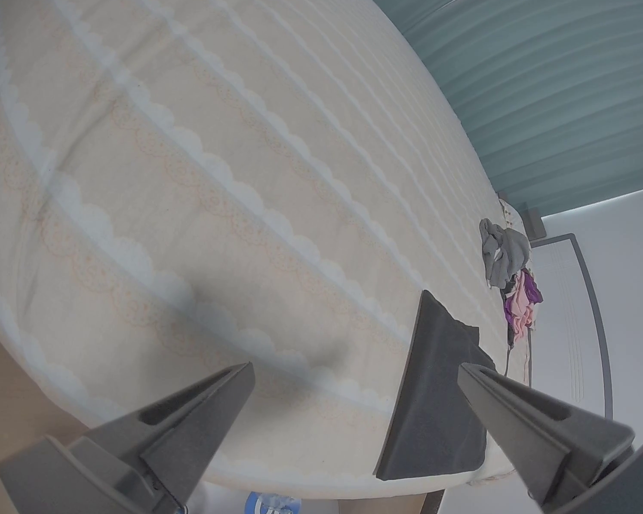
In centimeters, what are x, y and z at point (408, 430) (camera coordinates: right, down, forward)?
(7.9, 17.1, 17.1)

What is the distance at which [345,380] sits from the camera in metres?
0.163

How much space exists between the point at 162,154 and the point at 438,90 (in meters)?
1.195

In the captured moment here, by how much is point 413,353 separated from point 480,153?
1.712m

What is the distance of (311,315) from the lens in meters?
0.161

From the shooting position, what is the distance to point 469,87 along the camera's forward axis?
100.7 cm

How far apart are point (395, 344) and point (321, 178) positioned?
17.7 cm

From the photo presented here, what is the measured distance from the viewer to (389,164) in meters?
0.284

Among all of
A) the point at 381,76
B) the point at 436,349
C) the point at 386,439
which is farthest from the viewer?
the point at 381,76

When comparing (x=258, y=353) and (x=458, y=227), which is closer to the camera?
(x=258, y=353)

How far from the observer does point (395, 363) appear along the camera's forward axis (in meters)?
0.201

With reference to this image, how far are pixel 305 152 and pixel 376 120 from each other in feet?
0.560

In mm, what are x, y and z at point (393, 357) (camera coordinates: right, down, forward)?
(70, 101, 203)

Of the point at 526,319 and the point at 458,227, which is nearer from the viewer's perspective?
the point at 458,227

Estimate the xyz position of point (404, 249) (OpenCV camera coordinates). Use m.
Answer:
(0.098, -0.009, 0.255)

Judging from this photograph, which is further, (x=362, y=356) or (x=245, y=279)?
(x=362, y=356)

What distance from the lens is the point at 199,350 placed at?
0.112m

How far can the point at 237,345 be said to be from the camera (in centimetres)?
12.5

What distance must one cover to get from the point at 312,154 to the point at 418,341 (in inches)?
8.65

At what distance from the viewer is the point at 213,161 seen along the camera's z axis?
0.142 m

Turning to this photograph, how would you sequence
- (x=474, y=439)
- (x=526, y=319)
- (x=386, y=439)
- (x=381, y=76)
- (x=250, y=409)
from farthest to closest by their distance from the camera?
(x=526, y=319), (x=381, y=76), (x=474, y=439), (x=386, y=439), (x=250, y=409)

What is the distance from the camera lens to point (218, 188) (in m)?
0.140

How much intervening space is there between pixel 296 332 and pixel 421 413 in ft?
0.544
